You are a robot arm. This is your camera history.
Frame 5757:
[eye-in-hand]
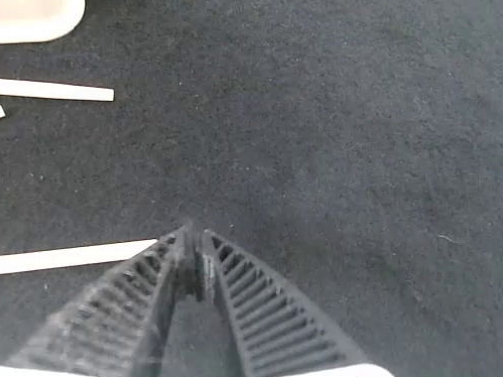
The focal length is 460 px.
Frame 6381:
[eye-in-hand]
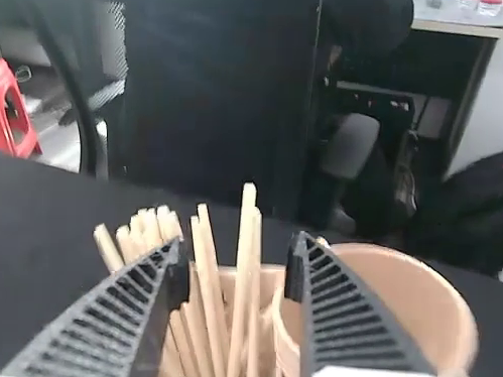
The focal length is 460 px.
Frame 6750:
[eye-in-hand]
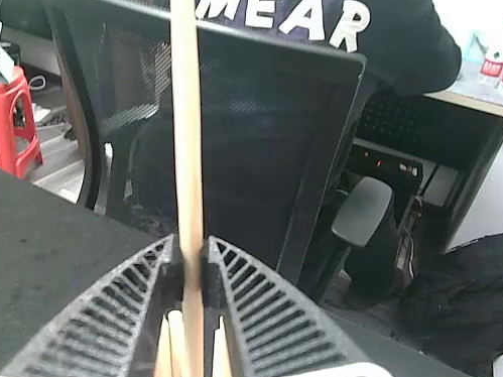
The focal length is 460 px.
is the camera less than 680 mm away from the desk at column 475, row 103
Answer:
no
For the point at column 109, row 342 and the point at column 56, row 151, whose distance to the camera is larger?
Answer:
the point at column 56, row 151
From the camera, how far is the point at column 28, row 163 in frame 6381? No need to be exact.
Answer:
about 551 mm
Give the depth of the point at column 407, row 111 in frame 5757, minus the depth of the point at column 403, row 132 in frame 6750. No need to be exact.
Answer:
-1441 mm
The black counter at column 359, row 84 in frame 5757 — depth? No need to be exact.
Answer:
about 192 mm
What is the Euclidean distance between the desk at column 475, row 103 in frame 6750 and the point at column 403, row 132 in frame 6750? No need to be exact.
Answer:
about 326 mm
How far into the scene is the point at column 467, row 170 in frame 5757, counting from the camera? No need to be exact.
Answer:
about 188 mm
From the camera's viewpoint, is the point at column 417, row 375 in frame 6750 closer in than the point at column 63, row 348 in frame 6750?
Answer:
no
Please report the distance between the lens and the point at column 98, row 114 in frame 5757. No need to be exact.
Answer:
about 171 mm
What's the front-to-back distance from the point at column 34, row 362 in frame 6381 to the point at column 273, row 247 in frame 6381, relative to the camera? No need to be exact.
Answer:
about 363 mm
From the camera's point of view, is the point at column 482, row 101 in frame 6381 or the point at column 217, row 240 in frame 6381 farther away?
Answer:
the point at column 482, row 101 in frame 6381
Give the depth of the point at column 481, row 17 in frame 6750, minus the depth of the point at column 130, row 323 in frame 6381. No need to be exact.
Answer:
1315 mm
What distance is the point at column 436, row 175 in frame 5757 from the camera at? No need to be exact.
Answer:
about 185 mm
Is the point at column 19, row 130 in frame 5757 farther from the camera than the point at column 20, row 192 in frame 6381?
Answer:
no
